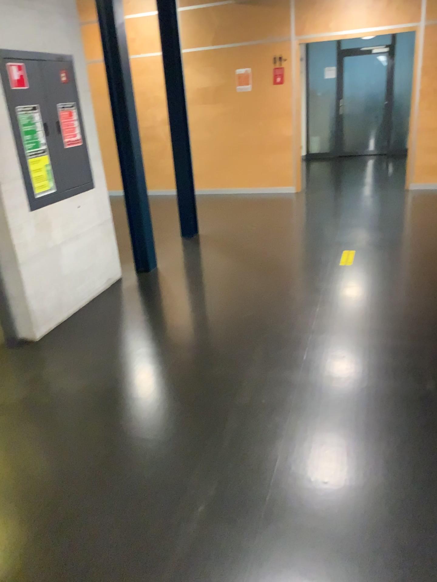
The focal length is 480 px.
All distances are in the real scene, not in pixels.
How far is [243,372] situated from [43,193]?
1.83m

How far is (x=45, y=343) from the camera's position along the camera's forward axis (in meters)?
3.23

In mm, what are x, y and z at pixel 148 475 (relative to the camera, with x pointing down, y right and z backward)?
(794, -290, -2000)

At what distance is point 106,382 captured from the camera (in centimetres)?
271

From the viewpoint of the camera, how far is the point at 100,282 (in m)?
4.03

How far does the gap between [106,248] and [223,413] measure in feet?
7.26

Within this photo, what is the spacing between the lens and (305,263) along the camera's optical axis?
4230 millimetres

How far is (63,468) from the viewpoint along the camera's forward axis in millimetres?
2080

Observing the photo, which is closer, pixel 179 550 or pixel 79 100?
pixel 179 550

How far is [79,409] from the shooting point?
2484 millimetres

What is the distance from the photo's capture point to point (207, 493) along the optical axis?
74.1 inches

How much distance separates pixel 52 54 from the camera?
330 centimetres

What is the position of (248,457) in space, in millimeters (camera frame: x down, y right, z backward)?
(738, 131, -2055)

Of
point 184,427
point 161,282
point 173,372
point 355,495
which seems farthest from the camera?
point 161,282

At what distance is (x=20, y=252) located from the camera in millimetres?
3053

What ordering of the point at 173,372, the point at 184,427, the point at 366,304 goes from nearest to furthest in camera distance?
the point at 184,427 → the point at 173,372 → the point at 366,304

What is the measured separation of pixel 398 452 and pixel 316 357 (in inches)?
33.5

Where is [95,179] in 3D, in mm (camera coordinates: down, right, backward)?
(-853, -989, -3898)

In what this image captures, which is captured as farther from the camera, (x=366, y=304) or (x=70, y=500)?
(x=366, y=304)

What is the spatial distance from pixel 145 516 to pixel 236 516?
13.5 inches

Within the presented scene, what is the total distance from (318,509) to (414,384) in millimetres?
990

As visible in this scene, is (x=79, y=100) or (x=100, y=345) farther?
(x=79, y=100)

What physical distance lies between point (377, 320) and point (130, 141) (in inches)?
99.5
